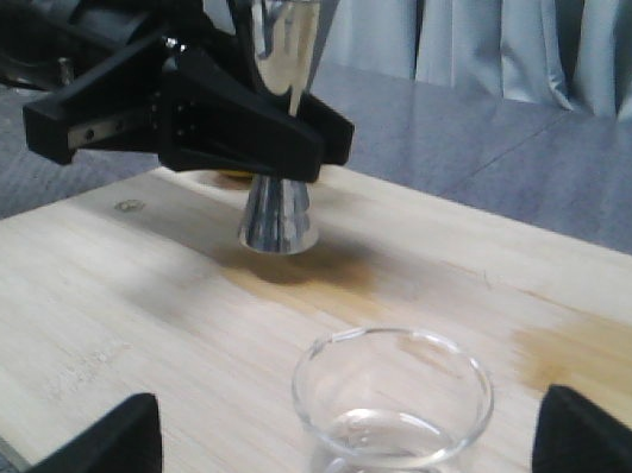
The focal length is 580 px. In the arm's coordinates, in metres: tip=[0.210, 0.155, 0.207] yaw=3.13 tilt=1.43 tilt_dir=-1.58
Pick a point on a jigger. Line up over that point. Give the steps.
Jigger: pixel (289, 29)
Where the gripper would land: below the image
Error right in the image ~ -0.024 m
Error up in the image ~ 0.163 m
Image right, in the arm's axes = (cos(yaw), sin(yaw)) = (cos(3.13), sin(3.13)) = (-1.000, 0.012)
Image up, in the arm's axes = (-sin(yaw), cos(yaw)) = (-0.012, -1.000)
Move = error right * image right + error up * image up = -0.024 * (-1.000, 0.012) + 0.163 * (-0.012, -1.000) = (0.022, -0.163) m
Target = tip + move = (0.210, 0.155) + (0.022, -0.163) = (0.232, -0.008) m
Length of the move = sqrt(0.022**2 + (-0.163)**2) = 0.164 m
Lined up before moving (within 0.02 m)? 0.164 >= 0.02, so no
